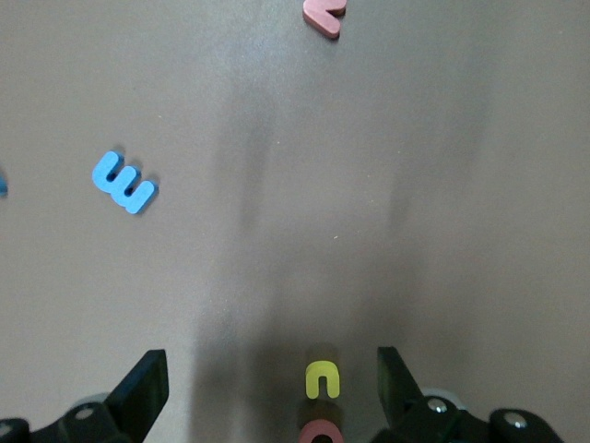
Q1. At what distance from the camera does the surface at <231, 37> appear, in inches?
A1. Maybe 8 inches.

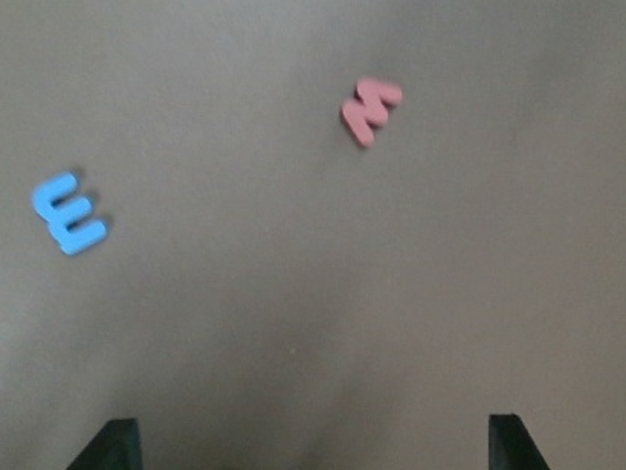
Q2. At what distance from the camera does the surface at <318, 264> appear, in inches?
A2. Maybe 13 inches.

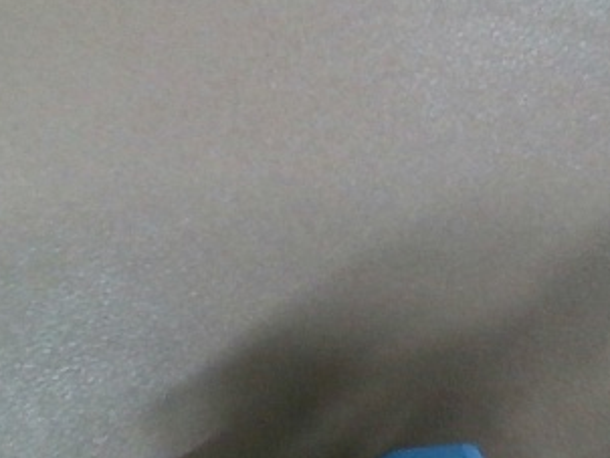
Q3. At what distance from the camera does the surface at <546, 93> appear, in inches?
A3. Maybe 5 inches.

